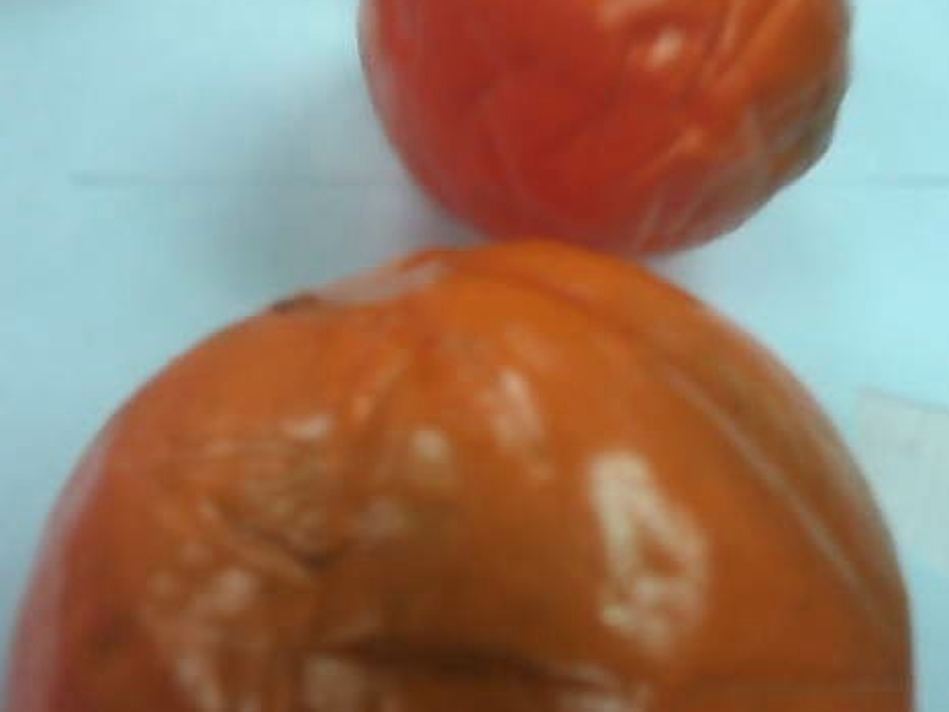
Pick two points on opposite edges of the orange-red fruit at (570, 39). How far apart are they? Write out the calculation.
Real size ~ 6.5 cm
Edges: (362, 39), (843, 39)
Apparent size = 843 - 362 = 481 px
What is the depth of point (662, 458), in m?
0.066
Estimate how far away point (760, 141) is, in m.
0.120
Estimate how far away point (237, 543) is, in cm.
6.2
